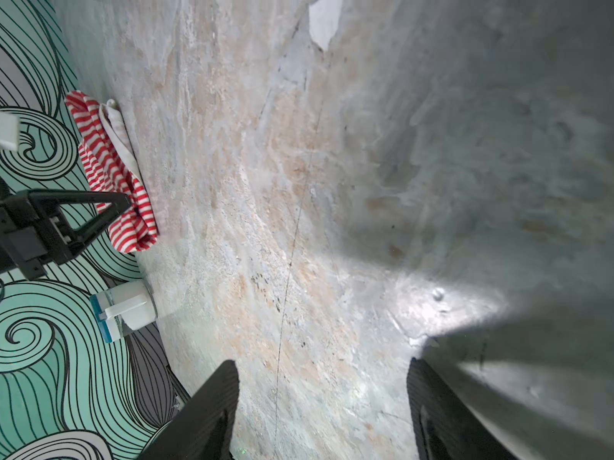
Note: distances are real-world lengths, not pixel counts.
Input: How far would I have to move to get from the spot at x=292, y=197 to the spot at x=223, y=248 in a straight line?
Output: I get 10.1 cm.
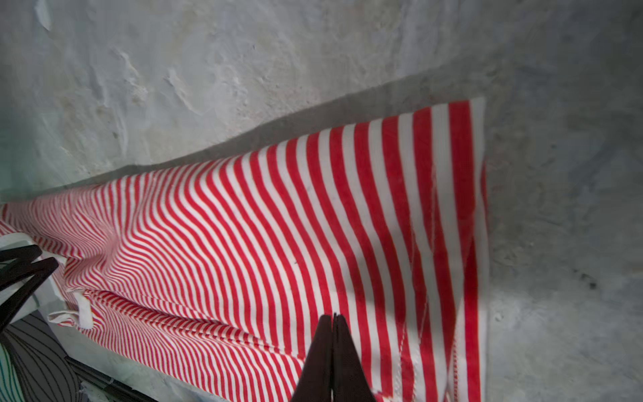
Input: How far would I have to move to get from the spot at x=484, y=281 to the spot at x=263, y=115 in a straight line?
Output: I get 11.1 cm.
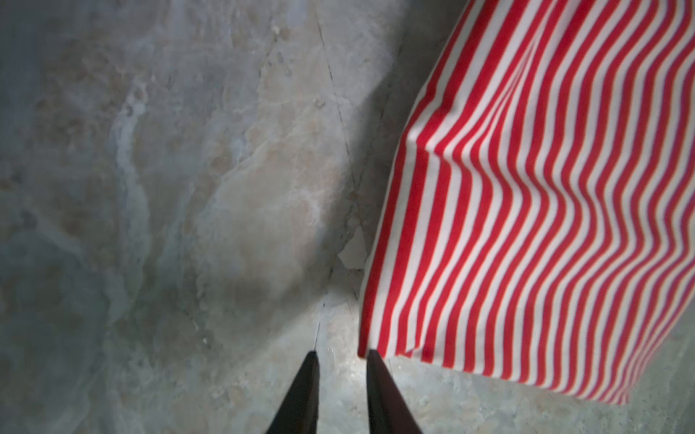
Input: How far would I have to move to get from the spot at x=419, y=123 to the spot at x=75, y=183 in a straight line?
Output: I get 14.3 cm.
